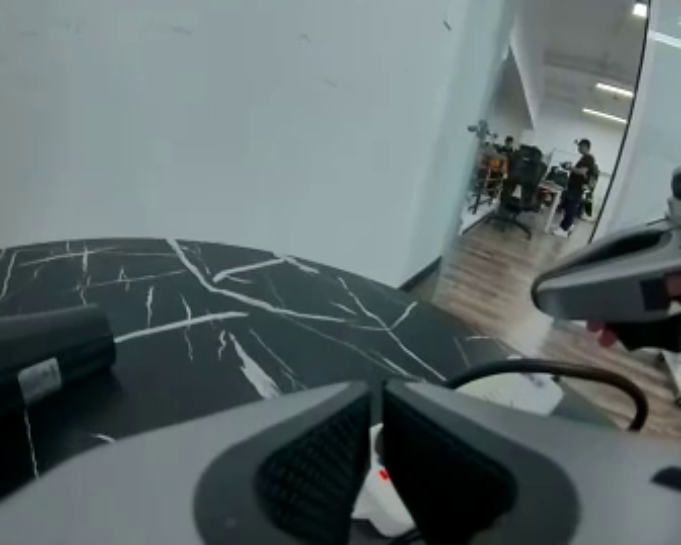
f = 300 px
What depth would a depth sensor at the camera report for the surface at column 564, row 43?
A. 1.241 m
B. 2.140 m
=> B
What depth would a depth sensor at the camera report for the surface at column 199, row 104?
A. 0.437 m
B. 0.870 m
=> A
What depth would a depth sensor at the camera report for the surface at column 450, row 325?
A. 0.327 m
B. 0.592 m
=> A
